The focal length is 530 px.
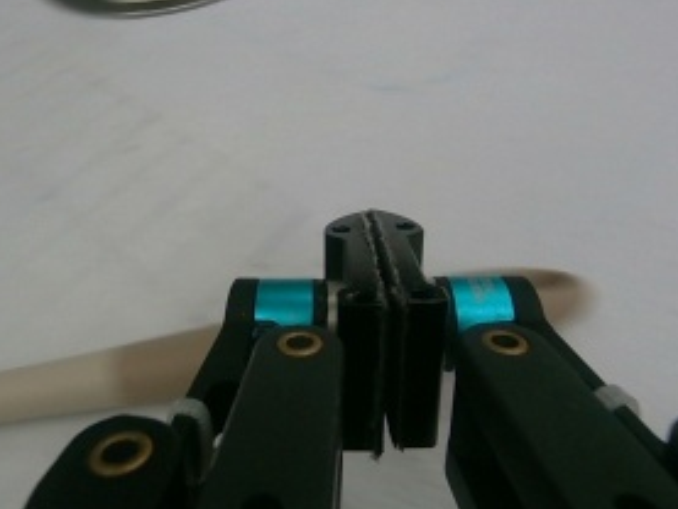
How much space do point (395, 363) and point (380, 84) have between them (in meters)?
0.147

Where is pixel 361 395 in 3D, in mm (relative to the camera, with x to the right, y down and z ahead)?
(3, 21, 79)

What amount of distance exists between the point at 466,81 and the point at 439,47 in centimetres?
2.4

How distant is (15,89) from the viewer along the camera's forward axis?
0.698 feet

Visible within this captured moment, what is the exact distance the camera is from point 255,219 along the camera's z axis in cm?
16.6

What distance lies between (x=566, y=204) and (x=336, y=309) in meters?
0.109

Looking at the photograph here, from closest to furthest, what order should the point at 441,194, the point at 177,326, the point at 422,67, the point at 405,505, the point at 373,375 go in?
the point at 373,375 < the point at 405,505 < the point at 177,326 < the point at 441,194 < the point at 422,67

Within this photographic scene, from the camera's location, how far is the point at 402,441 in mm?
80

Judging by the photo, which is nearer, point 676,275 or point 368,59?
point 676,275

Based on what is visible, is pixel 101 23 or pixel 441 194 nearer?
pixel 441 194

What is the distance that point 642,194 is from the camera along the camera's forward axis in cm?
16.4

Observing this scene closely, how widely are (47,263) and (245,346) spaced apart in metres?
0.111

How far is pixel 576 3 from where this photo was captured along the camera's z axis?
0.226 metres

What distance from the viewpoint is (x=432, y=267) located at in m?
0.153

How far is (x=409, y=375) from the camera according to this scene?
0.255 feet

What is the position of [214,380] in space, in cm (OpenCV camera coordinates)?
(-1.7, 1.7, 7.3)

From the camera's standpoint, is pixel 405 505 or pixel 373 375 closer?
pixel 373 375

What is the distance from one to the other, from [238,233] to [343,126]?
0.188ft

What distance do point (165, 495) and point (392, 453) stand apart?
0.256ft

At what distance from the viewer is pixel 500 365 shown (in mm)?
68

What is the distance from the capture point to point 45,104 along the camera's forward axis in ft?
0.675

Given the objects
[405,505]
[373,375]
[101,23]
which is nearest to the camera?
[373,375]

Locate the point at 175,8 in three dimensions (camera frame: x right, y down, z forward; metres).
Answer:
(-0.076, -0.114, 0.240)
